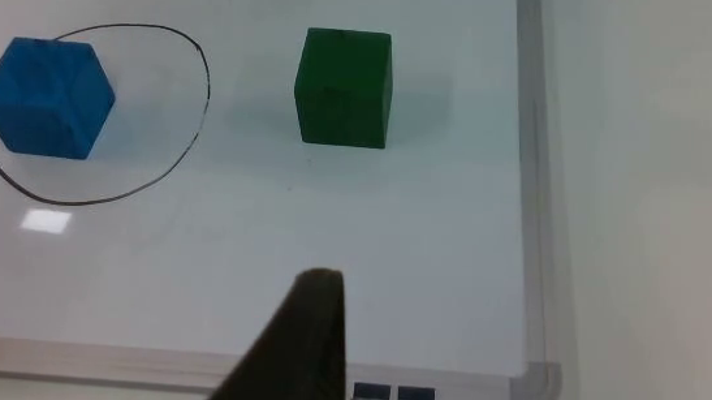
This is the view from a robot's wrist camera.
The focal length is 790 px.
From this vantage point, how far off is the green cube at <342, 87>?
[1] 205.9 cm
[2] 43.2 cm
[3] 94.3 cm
2
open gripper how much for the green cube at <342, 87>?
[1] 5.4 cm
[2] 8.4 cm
1
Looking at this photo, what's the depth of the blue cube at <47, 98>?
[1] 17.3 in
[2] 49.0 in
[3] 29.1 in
1
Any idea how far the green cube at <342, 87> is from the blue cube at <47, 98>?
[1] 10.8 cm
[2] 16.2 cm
2
